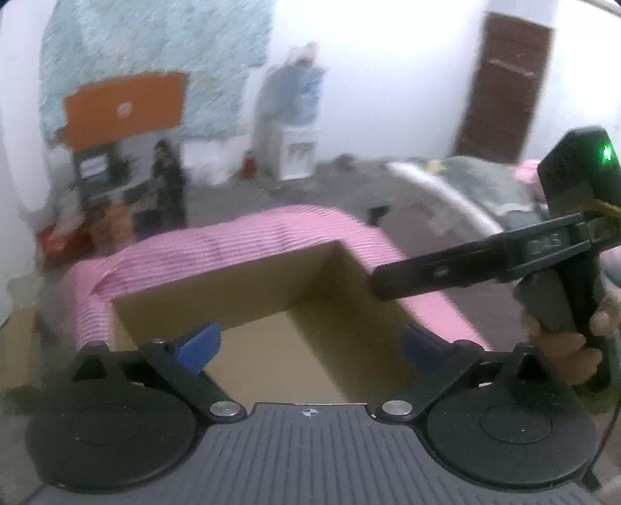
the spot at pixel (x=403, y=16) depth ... 1.525 m
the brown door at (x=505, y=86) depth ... 1.976 m
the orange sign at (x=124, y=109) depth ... 0.713 m
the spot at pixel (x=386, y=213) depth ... 0.907 m
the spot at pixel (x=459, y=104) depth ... 2.389 m
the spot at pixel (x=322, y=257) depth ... 0.392 m
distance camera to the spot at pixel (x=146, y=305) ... 0.280 m
